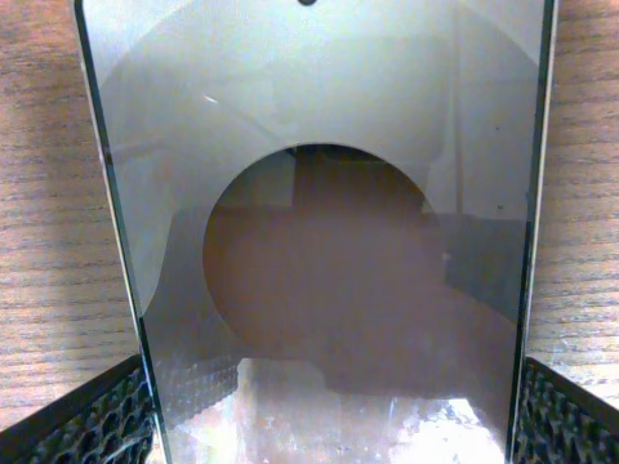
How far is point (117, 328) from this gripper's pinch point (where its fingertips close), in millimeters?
49

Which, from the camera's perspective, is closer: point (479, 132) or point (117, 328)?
point (479, 132)

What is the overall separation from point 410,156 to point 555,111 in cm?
2.9

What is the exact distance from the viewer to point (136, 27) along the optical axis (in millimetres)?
72

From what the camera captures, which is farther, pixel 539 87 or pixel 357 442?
pixel 357 442

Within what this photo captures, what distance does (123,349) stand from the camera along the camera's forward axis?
0.322ft

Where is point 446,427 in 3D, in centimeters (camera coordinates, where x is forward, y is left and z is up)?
(9.1, -3.1, -4.4)

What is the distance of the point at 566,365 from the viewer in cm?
9.1

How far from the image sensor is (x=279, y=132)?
0.076 metres

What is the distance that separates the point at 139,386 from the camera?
3.70 inches

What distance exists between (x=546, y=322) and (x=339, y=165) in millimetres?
58

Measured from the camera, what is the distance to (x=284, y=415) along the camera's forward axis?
0.094 meters

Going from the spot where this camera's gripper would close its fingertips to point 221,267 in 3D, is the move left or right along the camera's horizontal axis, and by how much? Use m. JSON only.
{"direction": "left", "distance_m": 0.022}

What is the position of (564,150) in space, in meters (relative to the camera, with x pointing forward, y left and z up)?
(0.078, -0.049, 0.016)

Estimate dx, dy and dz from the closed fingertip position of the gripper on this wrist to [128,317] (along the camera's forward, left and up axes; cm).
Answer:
(0.0, 4.5, 1.5)

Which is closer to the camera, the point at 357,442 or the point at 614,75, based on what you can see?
the point at 614,75

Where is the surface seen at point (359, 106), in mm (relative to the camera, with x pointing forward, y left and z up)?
(74, -9, 22)

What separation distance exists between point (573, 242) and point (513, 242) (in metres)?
0.015

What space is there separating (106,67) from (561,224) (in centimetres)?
9.2

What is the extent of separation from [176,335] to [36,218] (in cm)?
3.8

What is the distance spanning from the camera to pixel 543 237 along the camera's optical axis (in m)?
0.083

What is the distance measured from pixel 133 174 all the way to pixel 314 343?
0.161 ft

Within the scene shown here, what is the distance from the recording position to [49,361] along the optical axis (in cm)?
10.0

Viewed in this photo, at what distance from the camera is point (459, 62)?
0.232ft
